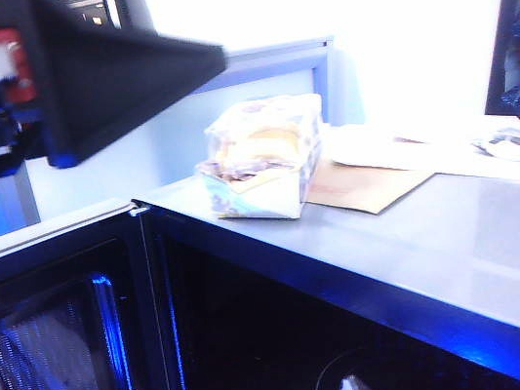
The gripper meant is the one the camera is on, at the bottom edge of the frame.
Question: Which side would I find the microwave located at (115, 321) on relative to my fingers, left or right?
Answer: Left

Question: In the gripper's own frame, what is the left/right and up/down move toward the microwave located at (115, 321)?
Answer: 2.9 in left, 7.2 in down

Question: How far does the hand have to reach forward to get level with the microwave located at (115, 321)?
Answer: About 7.5 in

